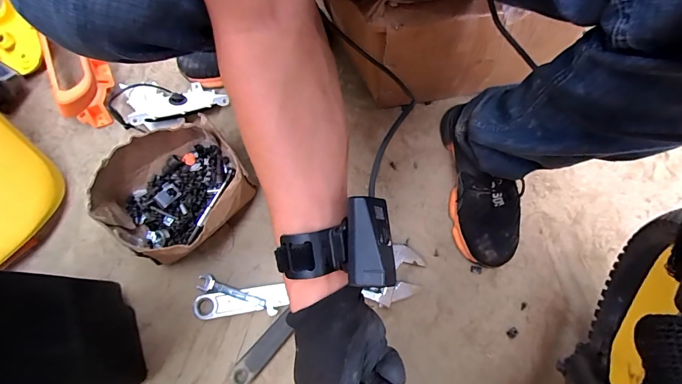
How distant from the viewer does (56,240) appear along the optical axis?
1.854 ft

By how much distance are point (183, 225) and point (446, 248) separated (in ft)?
1.406

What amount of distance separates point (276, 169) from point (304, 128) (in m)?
0.039

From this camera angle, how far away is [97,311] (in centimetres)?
45.8

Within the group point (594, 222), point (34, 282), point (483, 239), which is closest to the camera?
point (34, 282)

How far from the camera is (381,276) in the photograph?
0.838 feet

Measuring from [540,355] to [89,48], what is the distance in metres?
0.657

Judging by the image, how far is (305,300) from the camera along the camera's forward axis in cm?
27.2

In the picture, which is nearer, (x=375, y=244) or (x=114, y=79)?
(x=375, y=244)

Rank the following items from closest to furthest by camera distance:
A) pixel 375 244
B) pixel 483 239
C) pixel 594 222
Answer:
1. pixel 375 244
2. pixel 483 239
3. pixel 594 222

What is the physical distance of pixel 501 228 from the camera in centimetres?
51.6

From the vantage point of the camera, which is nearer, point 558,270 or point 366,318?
point 366,318

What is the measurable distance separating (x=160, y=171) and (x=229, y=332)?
0.282m

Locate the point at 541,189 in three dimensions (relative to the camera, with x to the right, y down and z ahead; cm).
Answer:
(34.4, -0.5, 60.0)

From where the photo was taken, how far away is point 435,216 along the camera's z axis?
23.07 inches

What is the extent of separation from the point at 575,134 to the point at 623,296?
0.285m

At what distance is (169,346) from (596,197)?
28.80 inches

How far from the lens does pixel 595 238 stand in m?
0.575

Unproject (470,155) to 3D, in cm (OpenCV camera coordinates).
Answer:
(17.8, -5.0, 47.9)

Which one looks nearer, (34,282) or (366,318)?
(366,318)

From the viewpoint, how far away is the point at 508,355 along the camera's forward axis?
0.528 m

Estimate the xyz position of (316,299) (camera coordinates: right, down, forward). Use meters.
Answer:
(-0.019, 0.084, 0.273)

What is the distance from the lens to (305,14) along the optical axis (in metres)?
0.273
